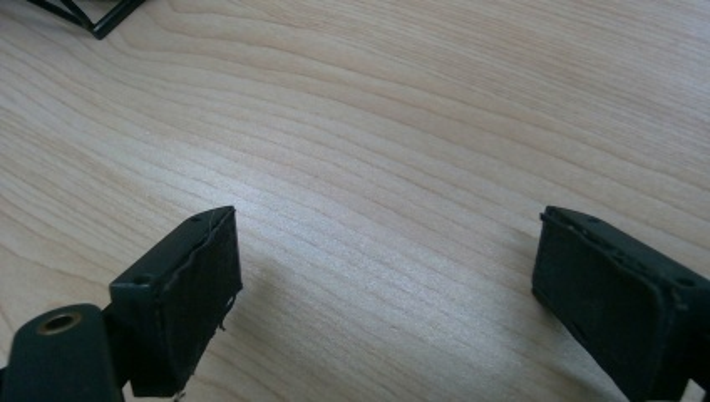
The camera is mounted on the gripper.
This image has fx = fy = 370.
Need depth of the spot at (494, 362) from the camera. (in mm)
94 mm

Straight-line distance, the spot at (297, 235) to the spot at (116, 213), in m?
0.063 m

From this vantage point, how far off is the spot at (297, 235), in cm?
11.2 cm

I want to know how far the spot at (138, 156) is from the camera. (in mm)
129 mm

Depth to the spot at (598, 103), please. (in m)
0.122 m

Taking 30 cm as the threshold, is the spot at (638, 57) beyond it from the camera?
no

